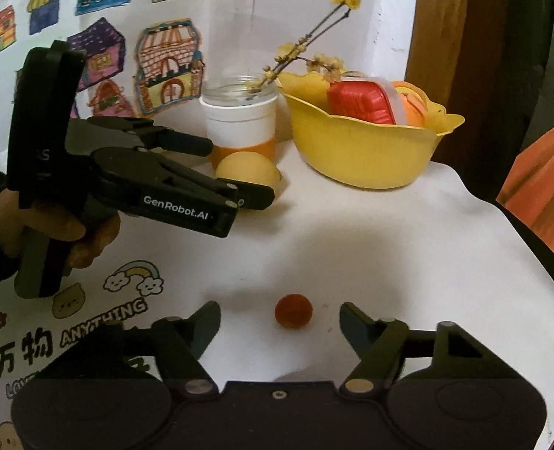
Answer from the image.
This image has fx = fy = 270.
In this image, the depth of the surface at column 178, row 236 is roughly 24.6 cm.
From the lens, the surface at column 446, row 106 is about 31.3 cm away.
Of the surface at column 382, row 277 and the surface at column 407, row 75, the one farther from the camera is the surface at column 407, row 75.
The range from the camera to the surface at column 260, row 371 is 16.0 cm.
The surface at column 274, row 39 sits 28.5 cm from the camera.
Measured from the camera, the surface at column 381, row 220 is 26.8 cm away.
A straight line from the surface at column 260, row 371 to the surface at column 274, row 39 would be 35.0 cm long.
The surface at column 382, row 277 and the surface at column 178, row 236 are 18.7 cm apart.
